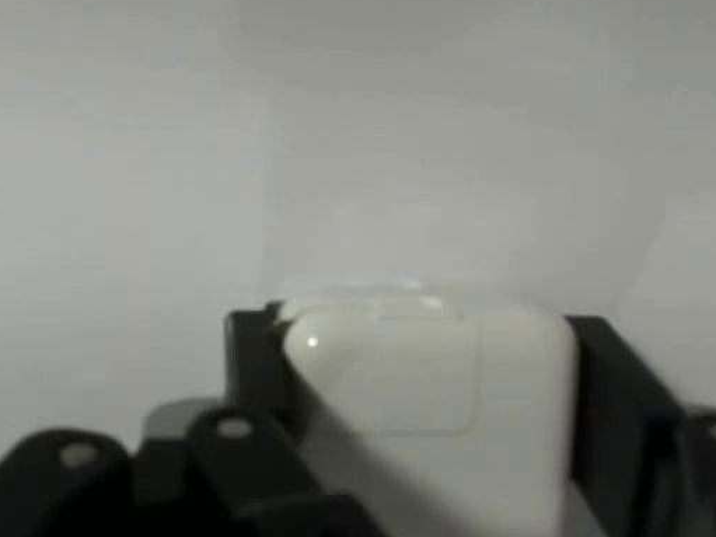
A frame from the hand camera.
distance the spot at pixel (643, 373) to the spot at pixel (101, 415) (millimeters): 97
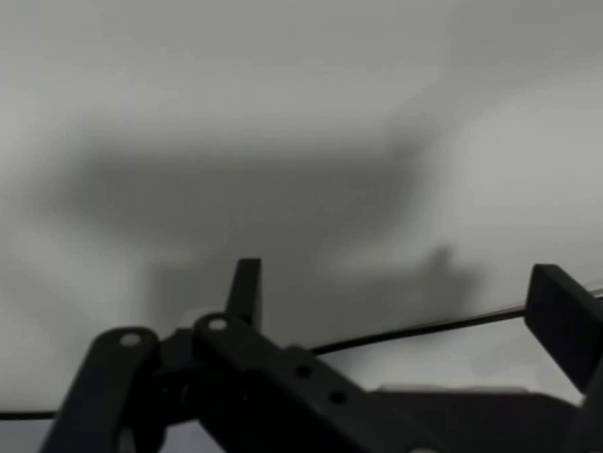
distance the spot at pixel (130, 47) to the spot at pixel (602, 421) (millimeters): 166
